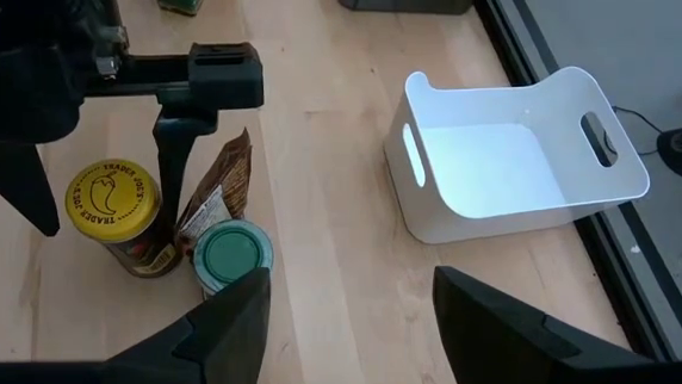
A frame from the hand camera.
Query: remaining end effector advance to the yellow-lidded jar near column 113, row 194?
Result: Approx. 0.112 m.
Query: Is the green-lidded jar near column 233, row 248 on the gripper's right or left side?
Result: Left.
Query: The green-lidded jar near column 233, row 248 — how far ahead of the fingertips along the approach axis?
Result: Approx. 0.101 m.
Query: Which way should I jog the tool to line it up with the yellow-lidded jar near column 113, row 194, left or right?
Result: Left.
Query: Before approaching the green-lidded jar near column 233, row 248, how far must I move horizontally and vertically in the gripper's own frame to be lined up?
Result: Left 0.056 m / down 0.038 m.
